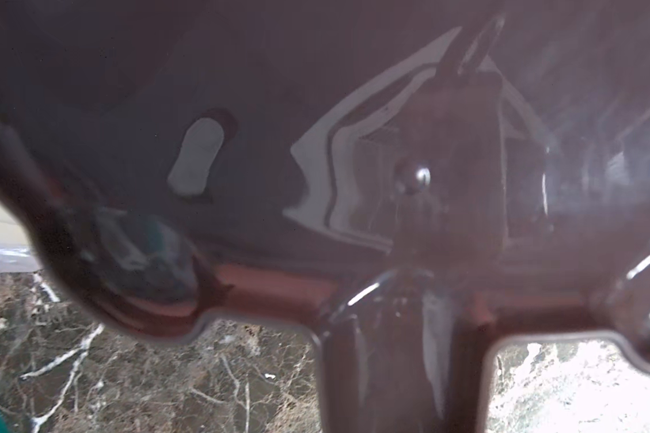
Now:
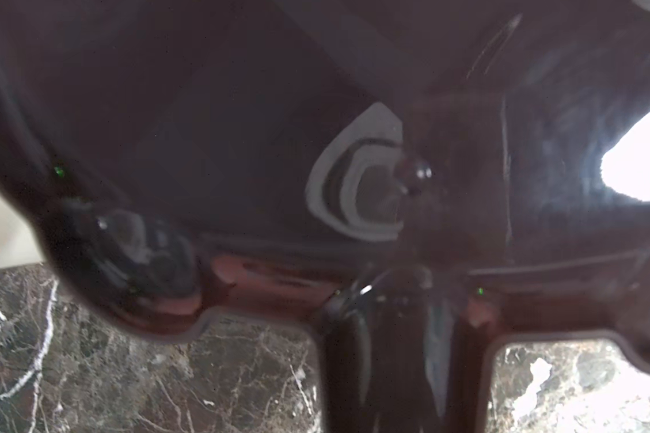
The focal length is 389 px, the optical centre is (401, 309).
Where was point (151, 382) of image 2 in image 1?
[214, 359]
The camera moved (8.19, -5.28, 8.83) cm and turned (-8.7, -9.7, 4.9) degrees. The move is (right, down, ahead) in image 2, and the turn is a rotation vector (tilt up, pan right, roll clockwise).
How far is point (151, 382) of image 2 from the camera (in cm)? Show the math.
In image 1: (214, 359)
Lens distortion: small
Corrected for the turn = (214, 359) rotated by (8.7, 9.7, -4.9) degrees = (293, 310)
Shift in x = 293 − 151 = 142 px
Pixels from centre = 293 − 401 = -108 px
Depth = (focal length × move right − pixels from centre × move ahead) / shift = (389 × 8.19 − (-108) × 8.83) / 142 = (3185.91 − (-953.64)) / 142 = 4139.55 / 142 = 29.2 cm
